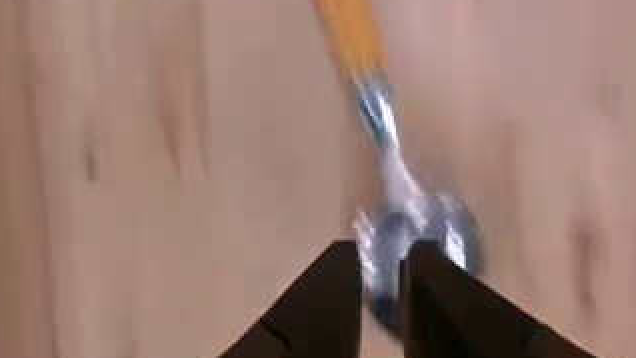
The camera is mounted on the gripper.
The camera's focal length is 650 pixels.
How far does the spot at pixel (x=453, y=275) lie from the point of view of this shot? About 3.6 in
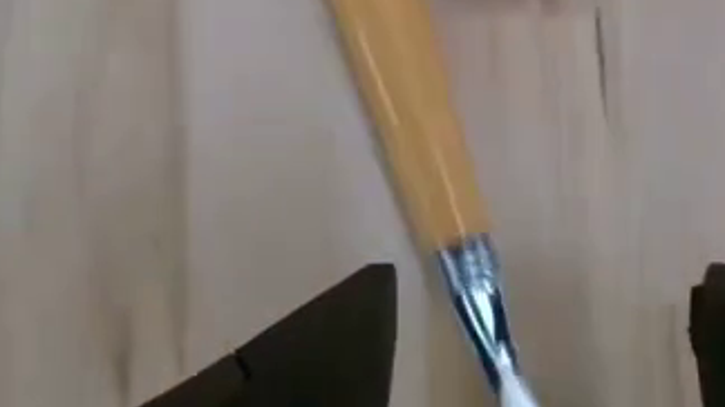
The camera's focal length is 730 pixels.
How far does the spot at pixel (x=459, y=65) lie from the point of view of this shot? About 5.8 in
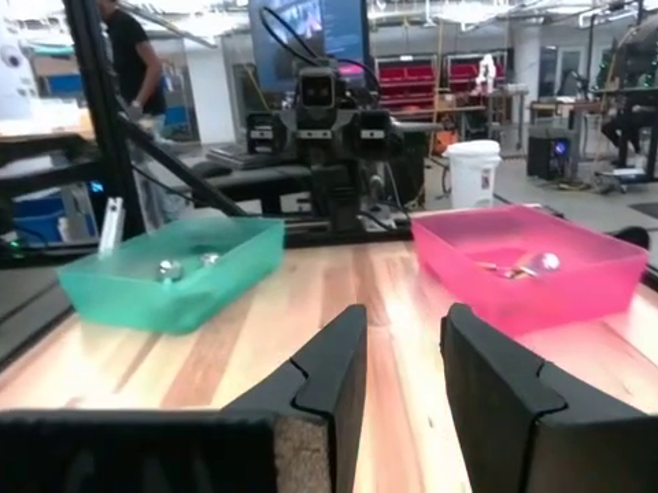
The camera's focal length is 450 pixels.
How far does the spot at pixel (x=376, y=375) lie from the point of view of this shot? About 15.5 in
